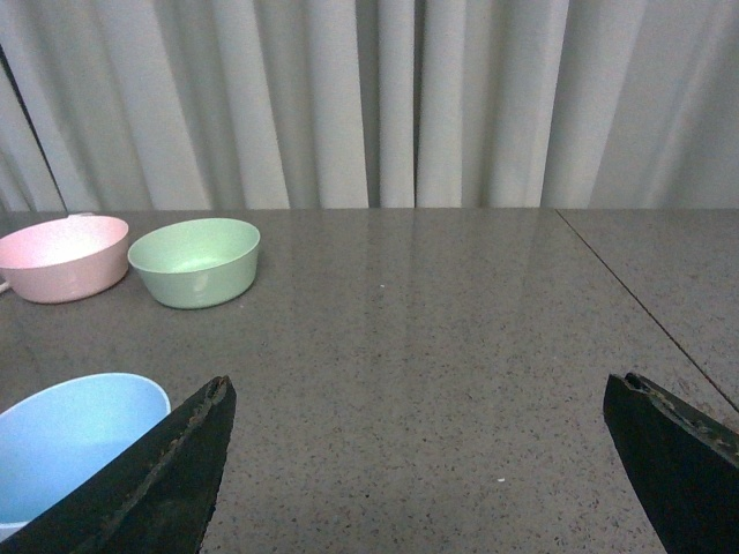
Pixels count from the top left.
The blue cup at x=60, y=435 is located 20.4 centimetres from the end effector's fingertips.
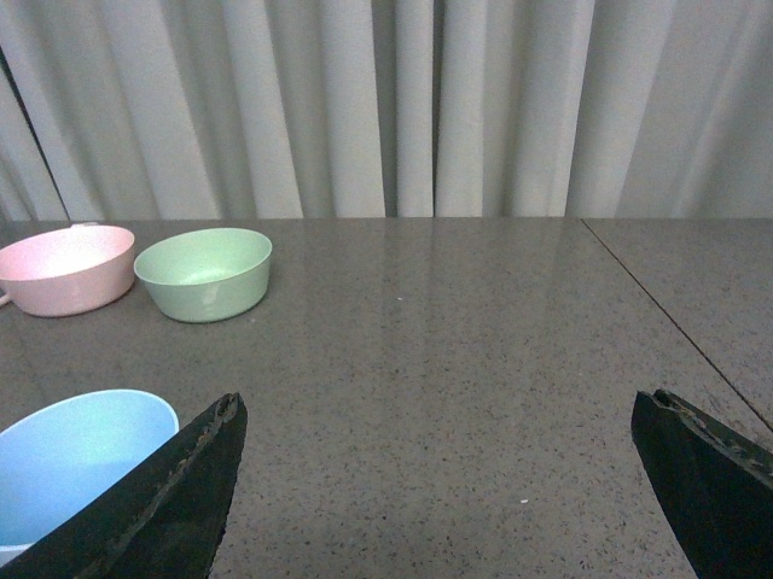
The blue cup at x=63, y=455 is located 20.5 centimetres from the end effector's fingertips.
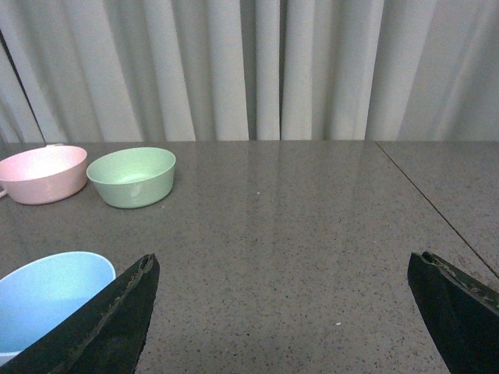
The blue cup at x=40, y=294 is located 20.5 centimetres from the end effector's fingertips.
